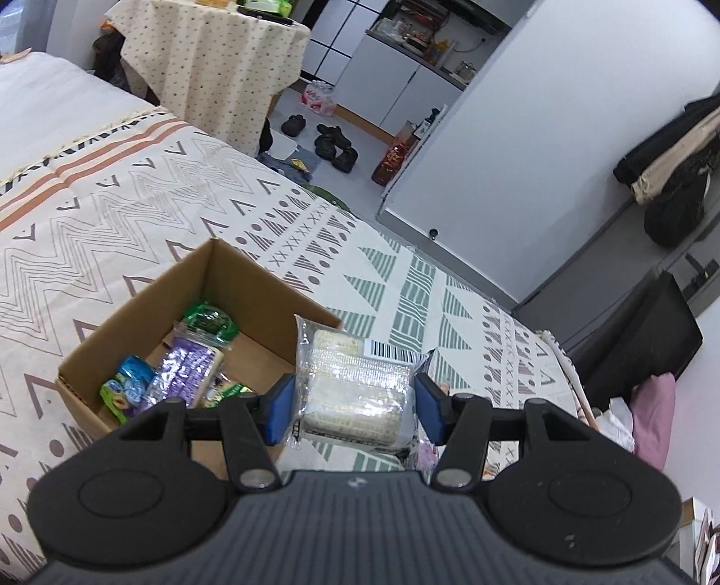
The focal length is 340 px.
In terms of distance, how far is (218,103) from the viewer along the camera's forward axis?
26.54 inches

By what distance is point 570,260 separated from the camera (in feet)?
4.79

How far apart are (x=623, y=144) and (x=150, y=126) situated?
173.0 cm

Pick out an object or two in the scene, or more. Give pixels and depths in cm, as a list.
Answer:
- purple pack (187, 376): 24.9 cm
- green pouch (209, 317): 30.3 cm
- patterned cover (135, 194): 39.8 cm
- blue-green packet (128, 389): 21.9 cm
- open cardboard box (135, 311): 21.7 cm
- cloth-covered table (216, 59): 57.9 cm

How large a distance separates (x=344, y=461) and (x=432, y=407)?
0.24 m

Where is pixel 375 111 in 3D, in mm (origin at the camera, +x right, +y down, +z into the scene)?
(156, -1487, 2342)

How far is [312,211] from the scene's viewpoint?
1.898 feet

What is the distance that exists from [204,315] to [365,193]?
156.2cm

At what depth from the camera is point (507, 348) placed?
23.44 inches

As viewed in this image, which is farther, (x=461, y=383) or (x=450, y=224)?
(x=450, y=224)

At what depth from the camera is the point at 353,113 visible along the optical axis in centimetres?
238.4

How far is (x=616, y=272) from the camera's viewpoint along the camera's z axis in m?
1.12

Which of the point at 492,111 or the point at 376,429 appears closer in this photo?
the point at 376,429

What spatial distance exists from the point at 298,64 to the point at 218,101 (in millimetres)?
272

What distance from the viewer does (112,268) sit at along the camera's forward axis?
0.31m

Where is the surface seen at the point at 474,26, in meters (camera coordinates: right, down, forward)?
(1.012, -2.330, 1.998)

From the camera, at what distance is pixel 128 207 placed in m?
0.38

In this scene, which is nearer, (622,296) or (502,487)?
(502,487)
